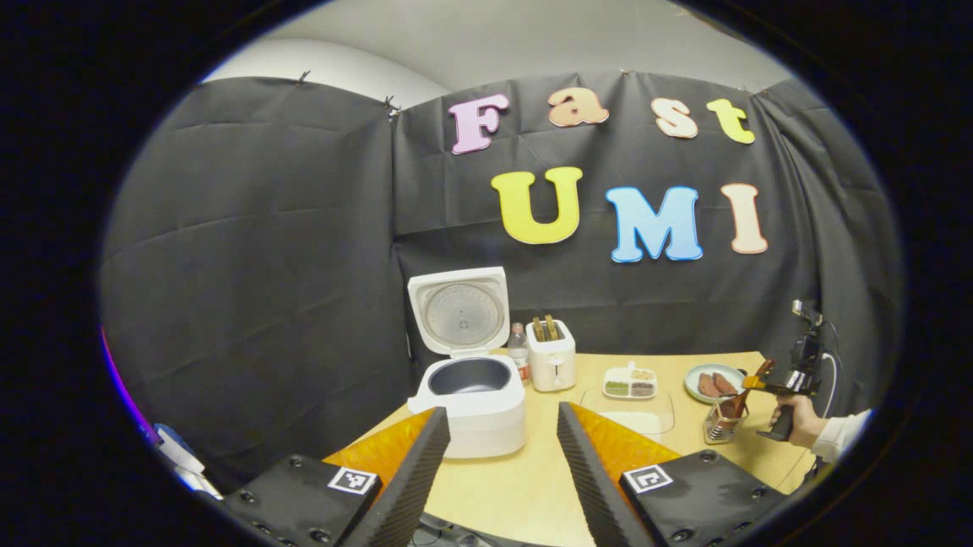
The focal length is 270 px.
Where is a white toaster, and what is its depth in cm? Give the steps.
Position in the image: (550, 363)
Edge pixels: (528, 356), (576, 350)
Size in the image = √((576 − 528)² + (356 − 350)²) = 48 px
Physical size ≈ 14.3 cm
Depth = focal length × physical size ÷ size in the image = 270 × 14.3 ÷ 48 = 80.4 cm
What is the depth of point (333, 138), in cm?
82.6
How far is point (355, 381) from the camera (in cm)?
93.9
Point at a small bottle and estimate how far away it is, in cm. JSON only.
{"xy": [518, 346], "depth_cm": 82.1}
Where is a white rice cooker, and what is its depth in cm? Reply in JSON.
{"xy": [471, 400], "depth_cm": 50.2}
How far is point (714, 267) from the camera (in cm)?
81.0
